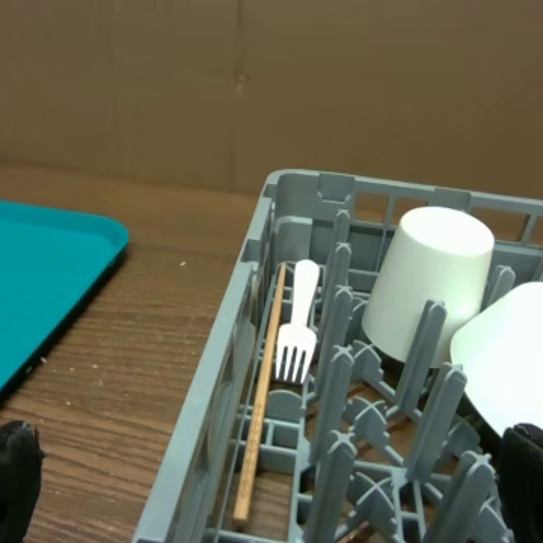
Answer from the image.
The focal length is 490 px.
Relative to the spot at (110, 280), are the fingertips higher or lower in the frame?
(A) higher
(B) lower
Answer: B
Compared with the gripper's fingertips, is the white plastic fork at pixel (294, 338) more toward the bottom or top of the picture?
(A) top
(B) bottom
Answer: A
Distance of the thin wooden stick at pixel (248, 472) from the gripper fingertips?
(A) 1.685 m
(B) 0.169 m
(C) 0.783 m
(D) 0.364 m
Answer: B
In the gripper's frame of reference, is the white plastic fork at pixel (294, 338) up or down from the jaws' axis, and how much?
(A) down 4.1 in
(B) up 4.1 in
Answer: A
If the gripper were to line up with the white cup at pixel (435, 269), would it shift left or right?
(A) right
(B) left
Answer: A
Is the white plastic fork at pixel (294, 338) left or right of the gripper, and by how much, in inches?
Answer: right 0.6 in
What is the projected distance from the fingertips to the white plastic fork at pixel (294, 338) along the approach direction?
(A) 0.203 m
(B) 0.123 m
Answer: A
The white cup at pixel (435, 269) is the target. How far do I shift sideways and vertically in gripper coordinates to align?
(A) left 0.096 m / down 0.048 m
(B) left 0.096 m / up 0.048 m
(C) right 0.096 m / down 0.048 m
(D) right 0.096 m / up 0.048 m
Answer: C
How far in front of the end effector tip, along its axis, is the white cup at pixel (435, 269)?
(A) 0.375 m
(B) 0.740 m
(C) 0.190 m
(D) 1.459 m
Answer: C
